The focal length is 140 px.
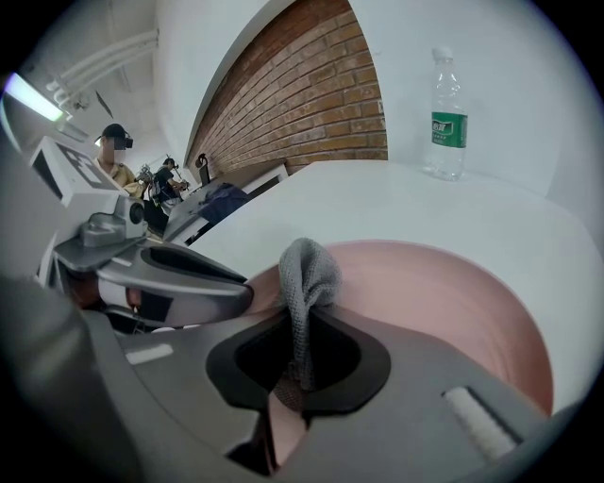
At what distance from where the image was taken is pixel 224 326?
0.06 meters

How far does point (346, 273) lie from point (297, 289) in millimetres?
46

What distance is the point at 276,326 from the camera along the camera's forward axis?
75mm

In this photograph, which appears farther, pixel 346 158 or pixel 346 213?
pixel 346 158

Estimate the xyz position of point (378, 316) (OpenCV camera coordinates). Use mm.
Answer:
(56, 59, 89)

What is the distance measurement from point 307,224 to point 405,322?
6.76 inches

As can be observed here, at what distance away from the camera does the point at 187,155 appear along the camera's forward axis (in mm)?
2188

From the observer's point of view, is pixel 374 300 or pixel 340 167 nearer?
pixel 374 300

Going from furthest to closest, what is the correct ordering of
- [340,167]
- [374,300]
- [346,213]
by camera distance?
[340,167] → [346,213] → [374,300]

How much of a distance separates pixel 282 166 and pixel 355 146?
18.05 inches

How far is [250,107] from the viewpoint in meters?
0.67

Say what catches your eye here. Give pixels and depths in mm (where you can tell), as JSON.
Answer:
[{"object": "green label", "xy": [448, 130]}, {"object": "bunched grey knitted cloth", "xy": [308, 274], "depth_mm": 106}, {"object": "smooth white table", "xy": [378, 204], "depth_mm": 200}, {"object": "red brick wall", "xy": [302, 104], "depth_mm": 503}]

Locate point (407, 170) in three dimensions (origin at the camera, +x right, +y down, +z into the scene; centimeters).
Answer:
(22.8, -14.3, 25.1)

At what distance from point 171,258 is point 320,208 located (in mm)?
214

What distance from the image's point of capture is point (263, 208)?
0.31 metres

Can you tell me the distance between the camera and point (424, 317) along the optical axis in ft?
0.23

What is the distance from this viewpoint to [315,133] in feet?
1.89

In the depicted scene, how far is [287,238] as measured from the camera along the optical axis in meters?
0.21
